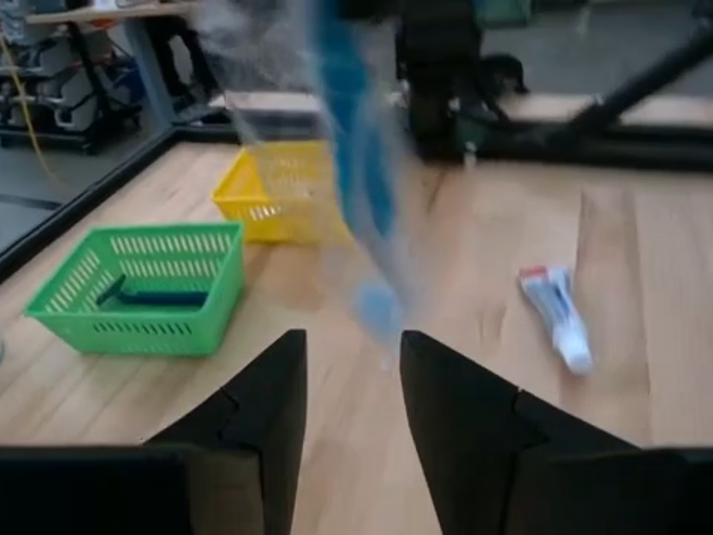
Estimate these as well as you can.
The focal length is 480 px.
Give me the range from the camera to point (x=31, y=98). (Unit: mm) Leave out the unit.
2618
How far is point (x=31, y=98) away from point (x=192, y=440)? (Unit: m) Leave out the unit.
3.319
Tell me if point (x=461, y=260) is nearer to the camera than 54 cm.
Yes
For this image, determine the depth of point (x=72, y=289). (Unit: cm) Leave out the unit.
37.9
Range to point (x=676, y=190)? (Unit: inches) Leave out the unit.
18.5
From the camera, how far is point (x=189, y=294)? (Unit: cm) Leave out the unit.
40.3
